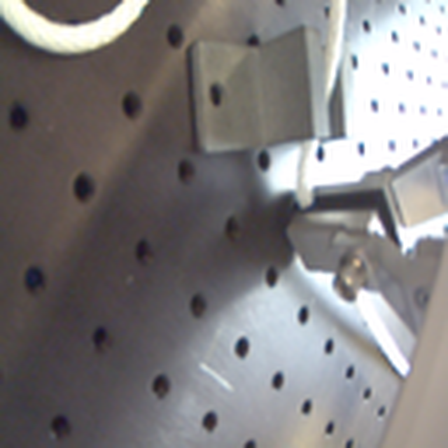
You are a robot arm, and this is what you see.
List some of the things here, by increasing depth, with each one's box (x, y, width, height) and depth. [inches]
1. white ring: [0, 0, 150, 56], 3.6 in
2. gray metal bracket: [192, 28, 154, 126], 5.2 in

